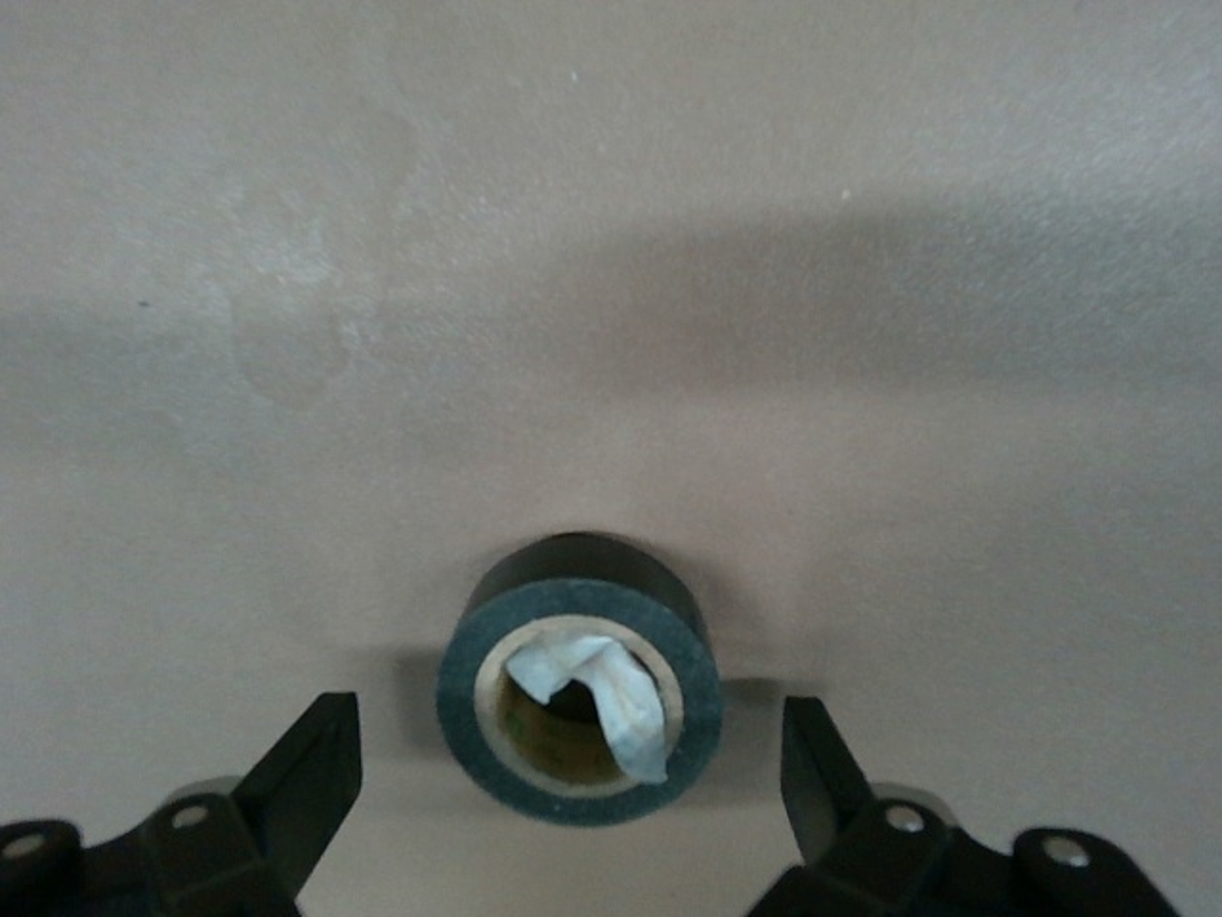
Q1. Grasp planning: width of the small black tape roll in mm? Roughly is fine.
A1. 51 mm

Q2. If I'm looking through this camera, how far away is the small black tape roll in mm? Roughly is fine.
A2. 139 mm

